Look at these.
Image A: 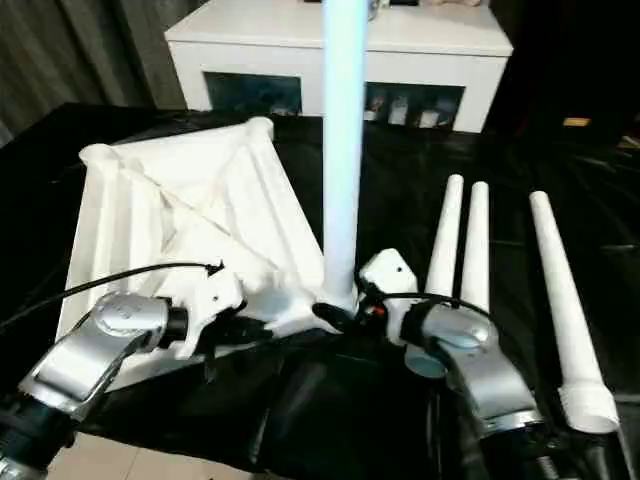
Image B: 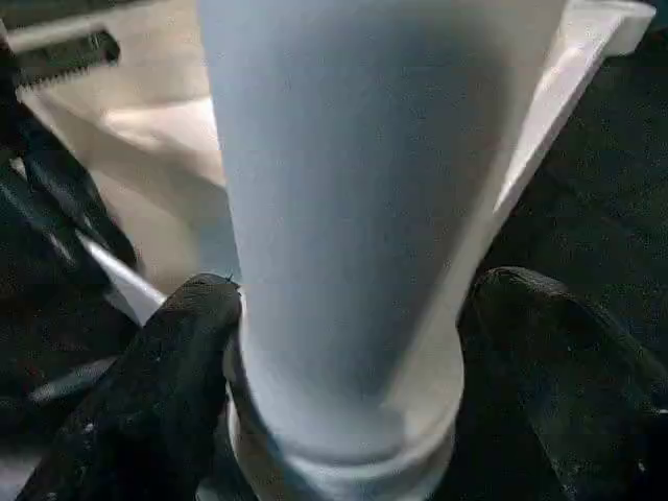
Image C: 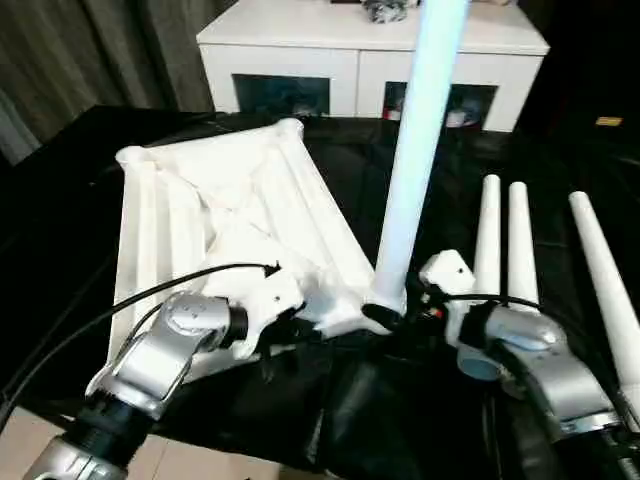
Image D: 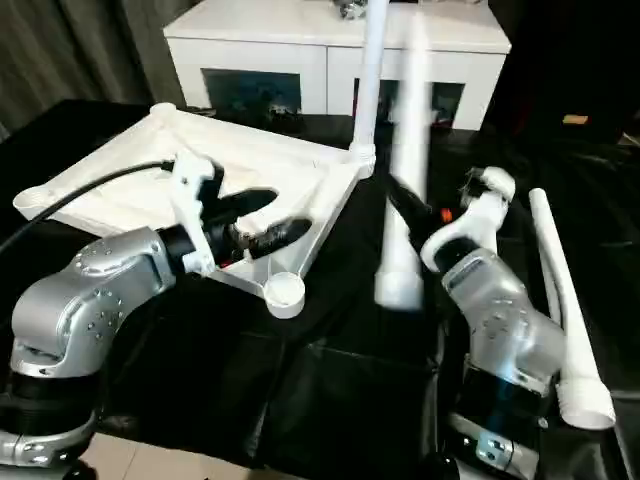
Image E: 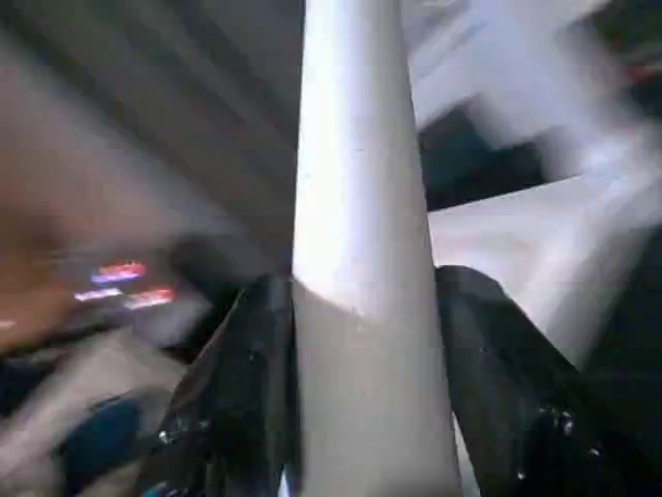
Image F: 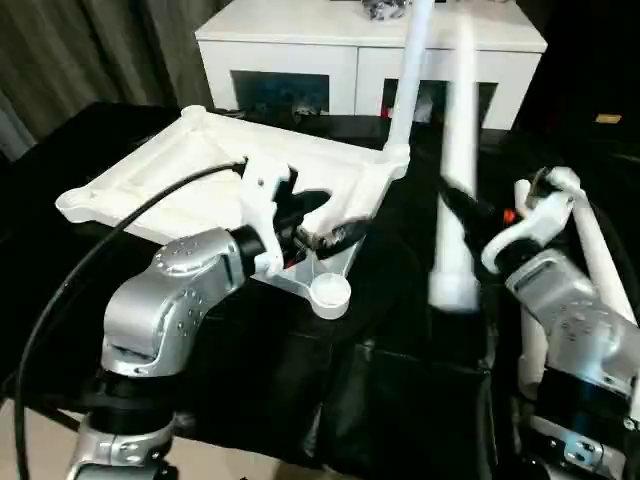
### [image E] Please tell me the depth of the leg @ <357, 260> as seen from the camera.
approximately 90 millimetres

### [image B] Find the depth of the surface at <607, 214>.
approximately 179 millimetres

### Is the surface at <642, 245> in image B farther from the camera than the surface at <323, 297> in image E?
yes

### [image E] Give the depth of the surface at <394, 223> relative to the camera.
approximately 95 millimetres

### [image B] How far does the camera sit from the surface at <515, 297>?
approximately 83 millimetres

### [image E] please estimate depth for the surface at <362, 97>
approximately 112 millimetres

